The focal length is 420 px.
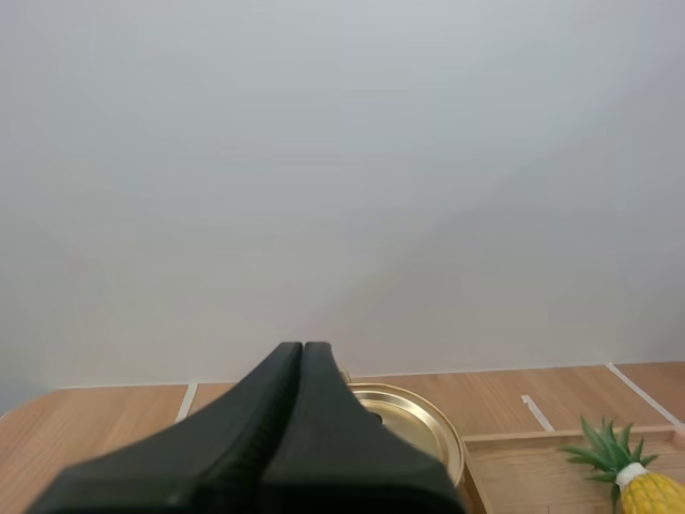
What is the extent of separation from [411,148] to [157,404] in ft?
1.491

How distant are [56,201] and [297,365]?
0.491 meters

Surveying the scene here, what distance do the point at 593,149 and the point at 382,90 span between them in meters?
0.273

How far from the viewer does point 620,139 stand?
1.664ft

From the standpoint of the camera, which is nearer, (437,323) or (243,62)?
(243,62)

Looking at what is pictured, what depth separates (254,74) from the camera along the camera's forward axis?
1.444 feet

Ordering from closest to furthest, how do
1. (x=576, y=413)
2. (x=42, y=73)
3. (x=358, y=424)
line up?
(x=358, y=424) < (x=42, y=73) < (x=576, y=413)

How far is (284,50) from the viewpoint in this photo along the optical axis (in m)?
0.435

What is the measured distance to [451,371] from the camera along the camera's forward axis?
605mm

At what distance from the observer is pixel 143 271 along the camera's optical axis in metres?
0.511

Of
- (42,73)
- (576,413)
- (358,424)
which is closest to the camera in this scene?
(358,424)

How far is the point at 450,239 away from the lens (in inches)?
21.00

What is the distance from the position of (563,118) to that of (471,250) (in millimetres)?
190

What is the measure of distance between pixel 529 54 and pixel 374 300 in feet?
1.130

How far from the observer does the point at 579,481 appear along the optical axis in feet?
1.376

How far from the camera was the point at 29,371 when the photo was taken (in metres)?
0.546

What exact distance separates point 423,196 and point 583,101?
0.713 feet

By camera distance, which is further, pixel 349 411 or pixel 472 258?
pixel 472 258

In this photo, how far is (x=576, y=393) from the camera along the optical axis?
22.11 inches

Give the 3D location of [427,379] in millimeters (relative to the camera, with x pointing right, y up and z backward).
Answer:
(110, -176, -590)

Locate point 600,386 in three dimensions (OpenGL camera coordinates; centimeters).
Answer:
(35.1, -18.2, -57.7)

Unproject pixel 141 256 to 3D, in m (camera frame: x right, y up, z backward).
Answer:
(-0.253, -0.001, -0.504)

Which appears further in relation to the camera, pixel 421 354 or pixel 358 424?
pixel 421 354
